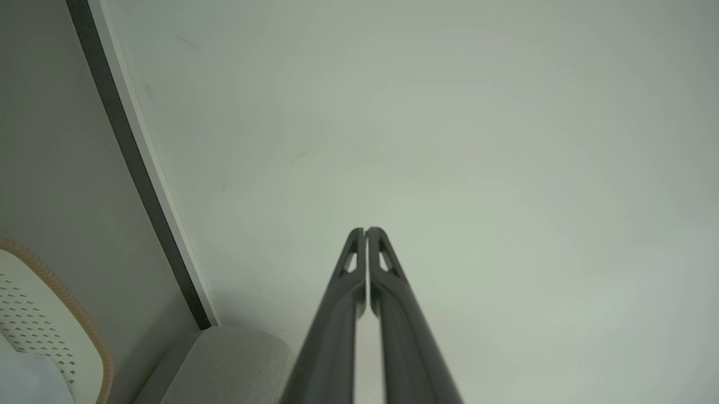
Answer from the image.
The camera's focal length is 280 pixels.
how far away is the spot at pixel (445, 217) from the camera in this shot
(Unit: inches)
Estimated at 25.0 in.
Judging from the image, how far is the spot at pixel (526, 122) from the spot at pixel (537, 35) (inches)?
About 5.8 in apart.
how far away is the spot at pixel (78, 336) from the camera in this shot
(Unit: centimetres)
Depth: 34.8 cm.
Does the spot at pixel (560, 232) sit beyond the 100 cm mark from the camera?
No
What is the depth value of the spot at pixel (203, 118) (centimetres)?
I'd say 52.9 cm.
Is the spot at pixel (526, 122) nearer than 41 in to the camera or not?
Yes
